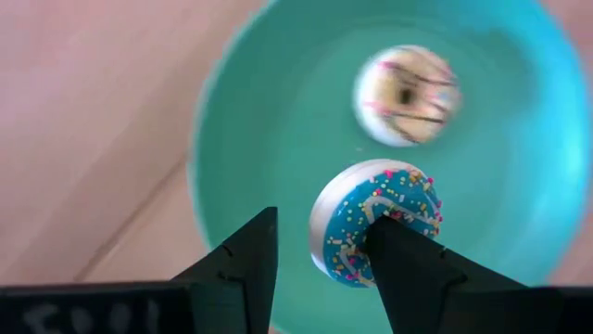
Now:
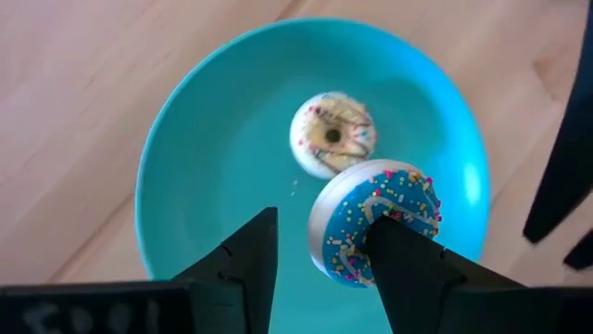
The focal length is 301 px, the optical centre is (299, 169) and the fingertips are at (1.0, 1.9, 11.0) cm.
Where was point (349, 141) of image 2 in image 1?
[425, 103]
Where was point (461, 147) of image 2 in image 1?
[562, 113]
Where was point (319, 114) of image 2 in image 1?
[391, 71]
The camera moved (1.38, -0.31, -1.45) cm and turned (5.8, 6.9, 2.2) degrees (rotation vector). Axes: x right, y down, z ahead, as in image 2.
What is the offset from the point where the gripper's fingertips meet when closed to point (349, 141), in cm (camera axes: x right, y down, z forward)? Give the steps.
Same point in image 1: (425, 103)
Lens distortion: small
With the camera's turn undone = (425, 103) rotated by (-5.8, -6.9, -2.2) degrees = (381, 133)
Disparity in x = 381 − 349 = 32 px
Pixels from centre = 381 − 299 = 82 px
Depth = (focal length × move right − pixels from centre × move ahead) ÷ disparity = (301 × 1.38 − 82 × (-1.45)) ÷ 32 = (415.38 − (-118.9)) ÷ 32 = 534.28 ÷ 32 = 16.7 cm
Right of the camera = (x − centre x) × depth ÷ focal length = (349 − 299) × 16.7 ÷ 301 = 2.8 cm
Down from the camera = (y − centre y) × depth ÷ focal length = (141 − 169) × 16.7 ÷ 301 = -1.6 cm
Offset = (right, down, depth) − fingertips = (2.8, -1.6, 16.7) − (1.0, 1.9, 11.0) = (1.8, -3.5, 5.7) cm
Would the fingertips close on that exact spot? no
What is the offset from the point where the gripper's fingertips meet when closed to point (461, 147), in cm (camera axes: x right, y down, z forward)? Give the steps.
Same point in image 1: (562, 113)
Lens distortion: small
With the camera's turn undone = (562, 113) rotated by (-5.8, -6.9, -2.2) degrees = (499, 139)
Disparity in x = 499 − 461 = 38 px
Pixels from centre = 499 − 299 = 200 px
Depth = (focal length × move right − pixels from centre × move ahead) ÷ disparity = (301 × 1.38 − 200 × (-1.45)) ÷ 38 = (415.38 − (-290)) ÷ 38 = 705.38 ÷ 38 = 18.6 cm
Right of the camera = (x − centre x) × depth ÷ focal length = (461 − 299) × 18.6 ÷ 301 = 10.0 cm
Down from the camera = (y − centre y) × depth ÷ focal length = (147 − 169) × 18.6 ÷ 301 = -1.4 cm
Offset = (right, down, depth) − fingertips = (10.0, -1.4, 18.6) − (1.0, 1.9, 11.0) = (9.0, -3.3, 7.6) cm
Would the fingertips close on that exact spot? no
